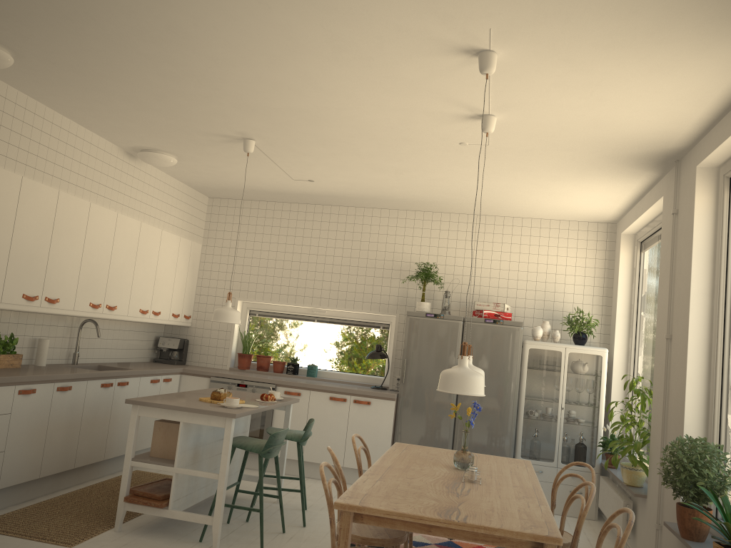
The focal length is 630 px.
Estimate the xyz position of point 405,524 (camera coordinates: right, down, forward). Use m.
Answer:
(0.16, 1.06, 2.63)

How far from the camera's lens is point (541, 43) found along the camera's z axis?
3.00m

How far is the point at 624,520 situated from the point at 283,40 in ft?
13.8

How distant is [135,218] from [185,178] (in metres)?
0.81

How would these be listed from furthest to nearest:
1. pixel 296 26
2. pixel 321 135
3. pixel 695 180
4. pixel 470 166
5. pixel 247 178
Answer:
pixel 247 178 > pixel 470 166 > pixel 321 135 > pixel 695 180 > pixel 296 26

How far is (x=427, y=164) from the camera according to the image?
5.18m

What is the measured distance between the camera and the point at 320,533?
460cm

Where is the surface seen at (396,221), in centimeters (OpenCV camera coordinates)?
(34, -53, 702)

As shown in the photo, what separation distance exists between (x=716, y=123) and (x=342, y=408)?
13.5 feet

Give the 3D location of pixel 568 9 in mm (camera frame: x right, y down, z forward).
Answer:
(862, -1103, 2686)

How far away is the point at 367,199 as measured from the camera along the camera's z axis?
6.69 m

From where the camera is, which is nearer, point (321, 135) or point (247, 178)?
point (321, 135)

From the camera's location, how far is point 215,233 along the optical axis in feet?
24.3

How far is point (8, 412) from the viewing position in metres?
4.28

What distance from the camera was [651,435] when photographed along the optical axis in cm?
459

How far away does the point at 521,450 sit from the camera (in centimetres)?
604

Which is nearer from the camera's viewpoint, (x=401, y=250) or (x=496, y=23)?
(x=496, y=23)

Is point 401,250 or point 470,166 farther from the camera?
point 401,250

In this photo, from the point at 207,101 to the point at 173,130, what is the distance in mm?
849

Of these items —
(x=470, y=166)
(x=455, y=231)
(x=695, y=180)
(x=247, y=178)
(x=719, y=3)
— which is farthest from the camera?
(x=455, y=231)

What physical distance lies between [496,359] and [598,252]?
1625 millimetres

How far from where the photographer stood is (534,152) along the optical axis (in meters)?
4.59

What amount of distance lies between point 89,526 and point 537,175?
418cm
